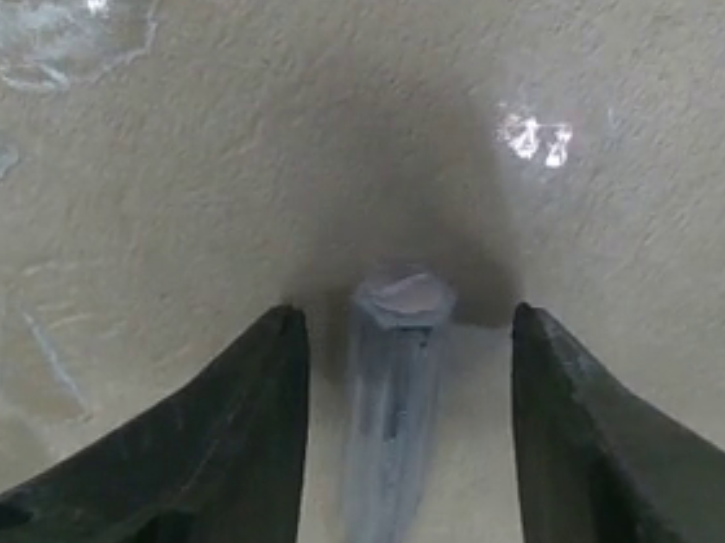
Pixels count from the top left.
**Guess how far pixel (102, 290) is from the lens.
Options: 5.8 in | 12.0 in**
5.8 in

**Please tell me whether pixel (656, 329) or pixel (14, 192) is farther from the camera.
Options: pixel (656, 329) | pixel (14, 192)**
pixel (656, 329)

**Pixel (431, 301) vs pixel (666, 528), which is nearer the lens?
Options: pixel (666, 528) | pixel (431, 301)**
pixel (666, 528)

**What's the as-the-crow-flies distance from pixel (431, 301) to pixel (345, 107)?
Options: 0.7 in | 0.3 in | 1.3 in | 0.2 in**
1.3 in

